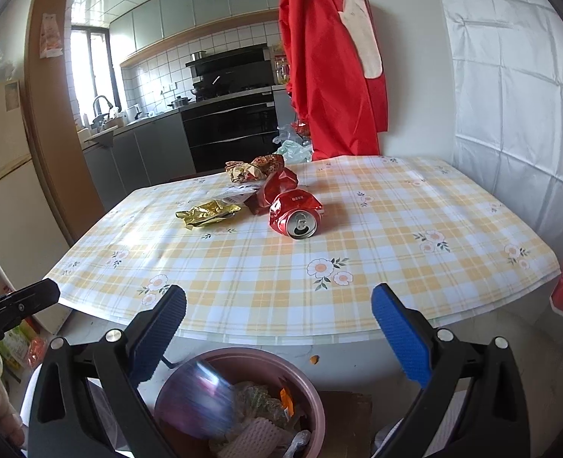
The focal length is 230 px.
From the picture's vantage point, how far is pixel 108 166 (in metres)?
1.310

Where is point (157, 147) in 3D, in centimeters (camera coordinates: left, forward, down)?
(124.6, 198.5, -80.4)

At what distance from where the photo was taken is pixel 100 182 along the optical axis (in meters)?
1.233

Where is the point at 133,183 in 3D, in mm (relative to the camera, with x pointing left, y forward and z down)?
(1237, 1635, -374)

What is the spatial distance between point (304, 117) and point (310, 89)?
0.306 ft

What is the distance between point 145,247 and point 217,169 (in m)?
1.919

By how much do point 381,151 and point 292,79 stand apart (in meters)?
0.370

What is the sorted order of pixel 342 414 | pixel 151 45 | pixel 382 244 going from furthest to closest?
pixel 151 45 > pixel 342 414 > pixel 382 244

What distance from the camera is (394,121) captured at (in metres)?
0.627

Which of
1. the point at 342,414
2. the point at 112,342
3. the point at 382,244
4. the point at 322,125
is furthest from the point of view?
the point at 322,125

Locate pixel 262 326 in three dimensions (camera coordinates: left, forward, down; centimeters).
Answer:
(2.3, 26.3, 11.8)

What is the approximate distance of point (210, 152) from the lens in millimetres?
2120

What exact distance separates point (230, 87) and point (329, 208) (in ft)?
7.515

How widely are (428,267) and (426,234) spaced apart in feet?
0.272

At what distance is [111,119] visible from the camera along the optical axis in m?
1.718

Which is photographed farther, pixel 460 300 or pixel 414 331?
pixel 460 300

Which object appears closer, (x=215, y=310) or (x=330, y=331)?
(x=330, y=331)

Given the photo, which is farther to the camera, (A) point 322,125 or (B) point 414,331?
(A) point 322,125

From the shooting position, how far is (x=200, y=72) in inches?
79.23

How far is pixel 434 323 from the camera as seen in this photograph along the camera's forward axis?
22.1 cm

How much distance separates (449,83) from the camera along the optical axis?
515mm

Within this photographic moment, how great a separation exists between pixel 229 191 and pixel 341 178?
30.3cm

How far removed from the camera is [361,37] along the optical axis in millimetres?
460
